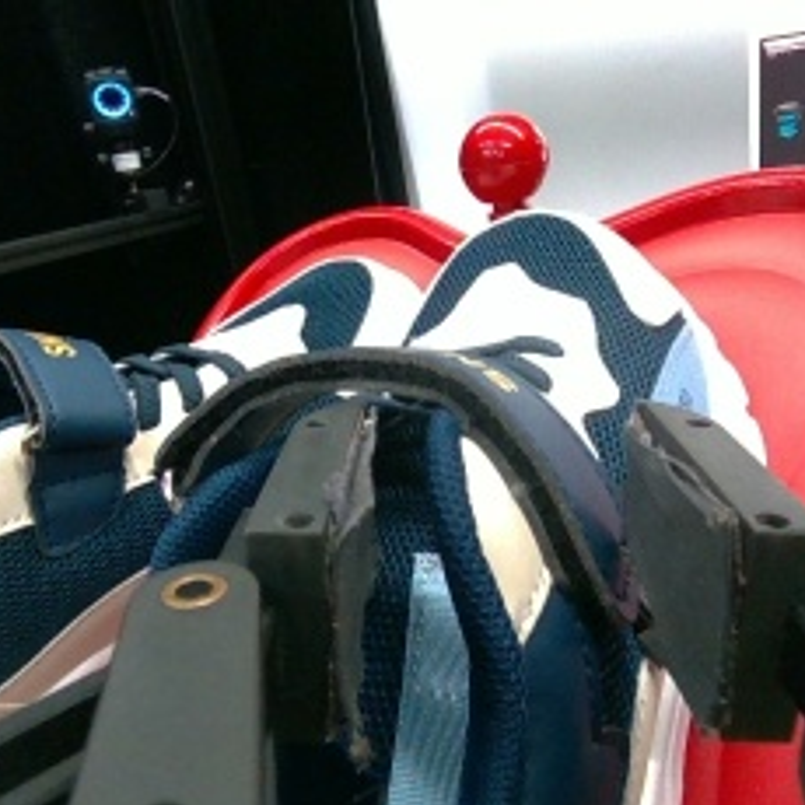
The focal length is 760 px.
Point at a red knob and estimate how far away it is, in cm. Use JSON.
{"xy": [502, 159], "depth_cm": 25.9}
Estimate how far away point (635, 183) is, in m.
1.483
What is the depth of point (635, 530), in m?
0.098
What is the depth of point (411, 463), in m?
0.096
